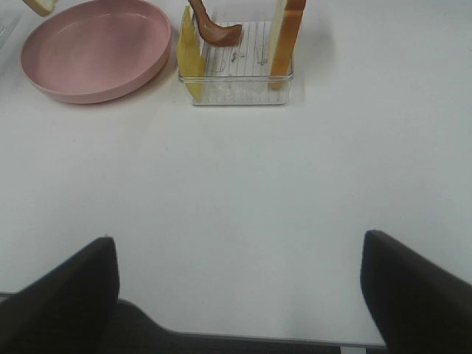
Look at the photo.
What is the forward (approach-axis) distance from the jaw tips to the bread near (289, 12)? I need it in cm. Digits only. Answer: 30.1
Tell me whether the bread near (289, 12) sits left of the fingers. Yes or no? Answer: no
